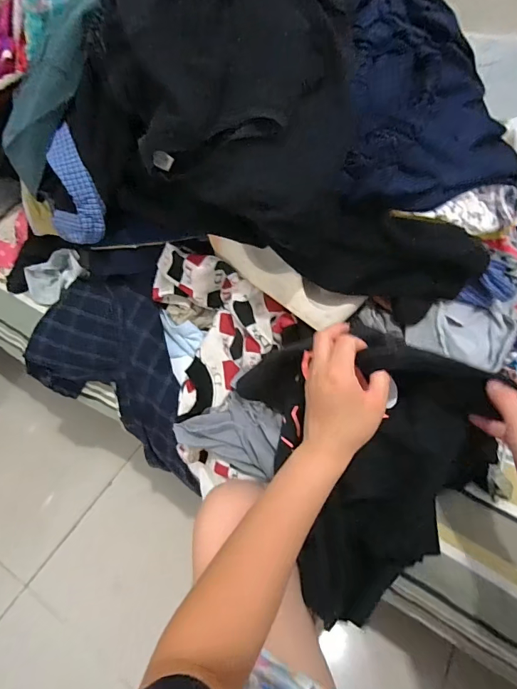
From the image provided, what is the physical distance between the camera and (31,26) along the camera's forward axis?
0.554 m

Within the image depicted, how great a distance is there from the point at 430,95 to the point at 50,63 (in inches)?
19.89

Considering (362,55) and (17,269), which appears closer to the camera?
(362,55)

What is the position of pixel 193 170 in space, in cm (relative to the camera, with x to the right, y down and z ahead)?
(-7.7, -20.4, 46.6)

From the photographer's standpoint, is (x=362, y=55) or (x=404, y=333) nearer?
(x=362, y=55)

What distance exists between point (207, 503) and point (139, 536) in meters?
0.556

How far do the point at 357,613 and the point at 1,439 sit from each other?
41.57 inches

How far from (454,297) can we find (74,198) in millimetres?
566

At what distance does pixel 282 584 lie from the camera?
34.7 cm

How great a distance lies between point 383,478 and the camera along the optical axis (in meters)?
0.498

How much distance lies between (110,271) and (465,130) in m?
0.586

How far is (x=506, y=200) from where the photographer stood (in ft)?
1.867

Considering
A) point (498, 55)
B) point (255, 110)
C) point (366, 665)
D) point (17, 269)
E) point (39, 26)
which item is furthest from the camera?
point (498, 55)

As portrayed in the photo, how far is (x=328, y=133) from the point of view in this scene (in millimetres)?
468

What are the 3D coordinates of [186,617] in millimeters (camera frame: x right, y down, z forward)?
(-60, 224, 326)

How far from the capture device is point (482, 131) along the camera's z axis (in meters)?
0.595

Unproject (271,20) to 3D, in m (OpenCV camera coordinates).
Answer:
(0.013, -0.338, 0.417)

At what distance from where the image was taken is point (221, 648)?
30.9cm

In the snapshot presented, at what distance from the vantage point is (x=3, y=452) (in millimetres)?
1113

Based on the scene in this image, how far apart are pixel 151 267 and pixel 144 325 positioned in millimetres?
97

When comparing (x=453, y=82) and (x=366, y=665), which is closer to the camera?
(x=453, y=82)

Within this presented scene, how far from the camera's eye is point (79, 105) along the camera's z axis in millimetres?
539

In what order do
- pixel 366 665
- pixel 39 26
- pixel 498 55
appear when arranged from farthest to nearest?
1. pixel 498 55
2. pixel 366 665
3. pixel 39 26
